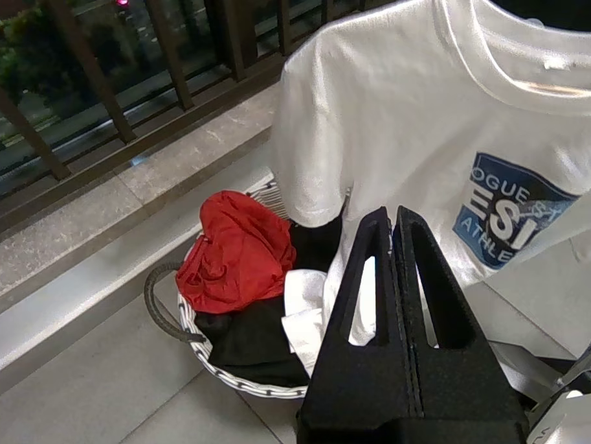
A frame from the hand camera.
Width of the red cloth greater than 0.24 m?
No.
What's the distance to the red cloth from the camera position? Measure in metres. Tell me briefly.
The range from the camera to the red cloth is 0.67 m.
